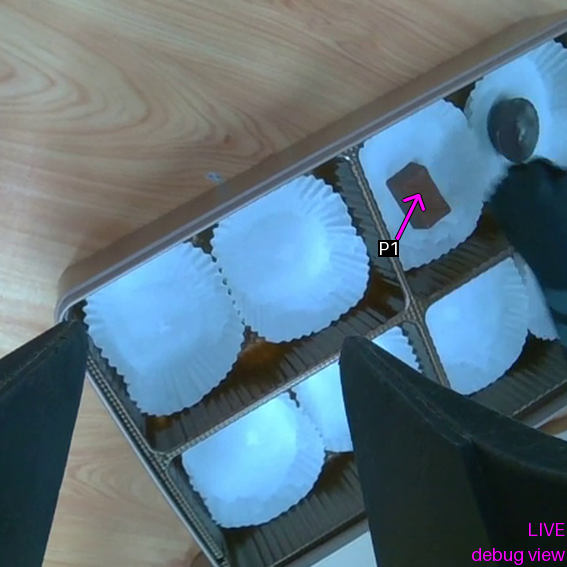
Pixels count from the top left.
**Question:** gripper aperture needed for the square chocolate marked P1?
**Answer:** 2 centimeters

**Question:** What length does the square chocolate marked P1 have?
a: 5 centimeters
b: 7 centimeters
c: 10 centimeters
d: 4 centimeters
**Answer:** d: 4 centimeters

